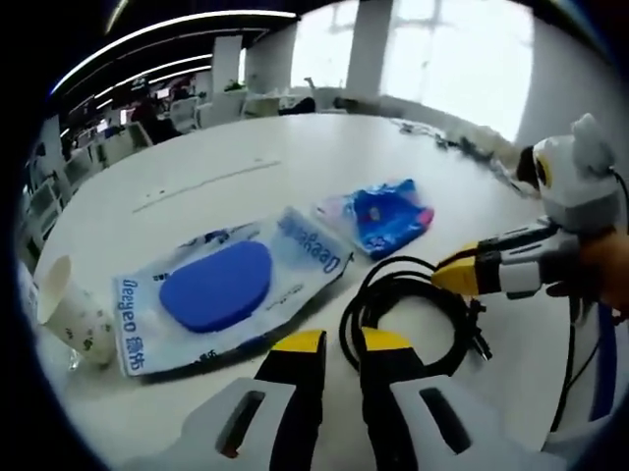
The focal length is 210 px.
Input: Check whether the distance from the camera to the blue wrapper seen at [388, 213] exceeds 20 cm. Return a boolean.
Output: True
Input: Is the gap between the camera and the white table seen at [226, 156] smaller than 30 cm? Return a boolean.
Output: False
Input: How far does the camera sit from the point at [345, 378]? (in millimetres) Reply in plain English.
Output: In this image, the depth of the point at [345, 378] is roughly 118 mm.
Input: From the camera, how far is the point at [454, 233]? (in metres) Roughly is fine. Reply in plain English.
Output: Seen from the camera, the point at [454, 233] lies at a depth of 0.26 m.
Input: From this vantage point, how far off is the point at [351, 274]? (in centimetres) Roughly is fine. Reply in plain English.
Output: The distance between the lens and the point at [351, 274] is 19 cm.
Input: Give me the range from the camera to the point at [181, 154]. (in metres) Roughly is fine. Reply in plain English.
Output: The point at [181, 154] lies at roughly 0.41 m from the camera.
